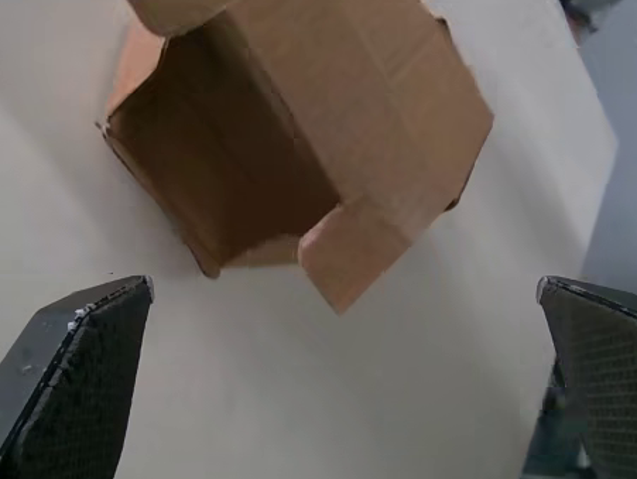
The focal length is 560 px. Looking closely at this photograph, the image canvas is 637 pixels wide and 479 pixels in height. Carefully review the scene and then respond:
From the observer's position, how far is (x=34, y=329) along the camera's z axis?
0.227 feet

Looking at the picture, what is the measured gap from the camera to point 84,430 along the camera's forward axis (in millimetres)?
68

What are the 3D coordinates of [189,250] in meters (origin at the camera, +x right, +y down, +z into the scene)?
(-0.038, 0.003, 0.163)

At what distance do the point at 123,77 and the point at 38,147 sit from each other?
1.43 inches

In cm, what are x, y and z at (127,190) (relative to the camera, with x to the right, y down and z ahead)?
(-5.4, -1.4, 15.6)

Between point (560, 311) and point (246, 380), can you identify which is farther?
point (246, 380)

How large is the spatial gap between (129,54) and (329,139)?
0.229ft

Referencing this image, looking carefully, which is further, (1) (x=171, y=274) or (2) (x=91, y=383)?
(1) (x=171, y=274)

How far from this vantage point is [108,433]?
76 mm

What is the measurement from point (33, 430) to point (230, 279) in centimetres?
11.2

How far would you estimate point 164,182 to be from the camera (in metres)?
0.164

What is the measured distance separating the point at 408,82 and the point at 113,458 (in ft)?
0.420

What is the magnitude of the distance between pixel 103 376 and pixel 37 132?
3.58 inches

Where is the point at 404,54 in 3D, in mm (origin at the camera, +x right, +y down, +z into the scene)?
(25, -54, 165)

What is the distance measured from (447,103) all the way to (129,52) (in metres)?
0.098

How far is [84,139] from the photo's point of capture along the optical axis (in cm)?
14.9

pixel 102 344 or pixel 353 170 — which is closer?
pixel 102 344

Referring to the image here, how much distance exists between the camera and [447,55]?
18.4 cm

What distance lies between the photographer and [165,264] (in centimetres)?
15.6

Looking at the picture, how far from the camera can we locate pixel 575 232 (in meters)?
0.426

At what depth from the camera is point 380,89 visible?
0.154 m
